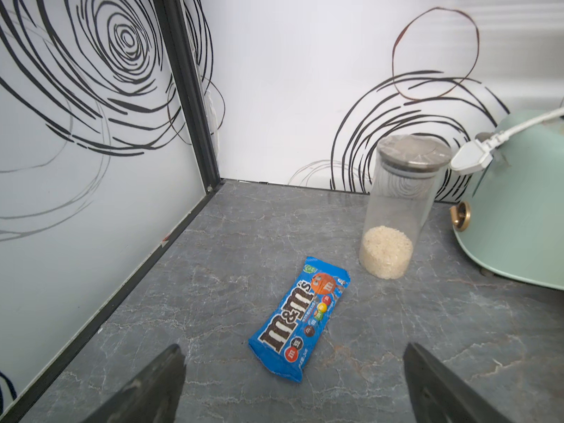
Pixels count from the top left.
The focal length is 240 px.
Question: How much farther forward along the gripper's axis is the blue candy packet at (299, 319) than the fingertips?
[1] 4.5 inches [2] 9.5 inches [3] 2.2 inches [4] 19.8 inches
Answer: [1] 4.5 inches

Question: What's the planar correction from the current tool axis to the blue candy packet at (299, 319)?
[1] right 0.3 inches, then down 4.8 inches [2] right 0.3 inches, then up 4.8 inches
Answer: [1] right 0.3 inches, then down 4.8 inches

